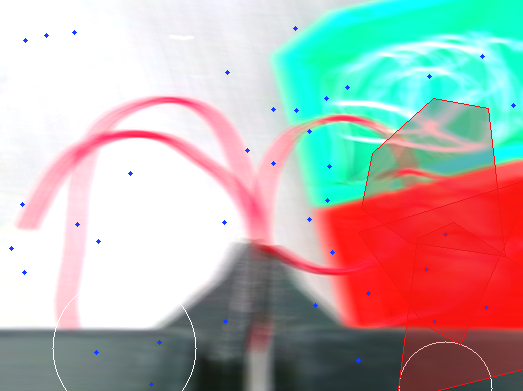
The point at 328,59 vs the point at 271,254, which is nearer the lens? the point at 271,254
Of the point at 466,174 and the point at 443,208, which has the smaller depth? the point at 466,174
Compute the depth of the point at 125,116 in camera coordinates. 376 mm
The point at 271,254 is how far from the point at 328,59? 253 mm
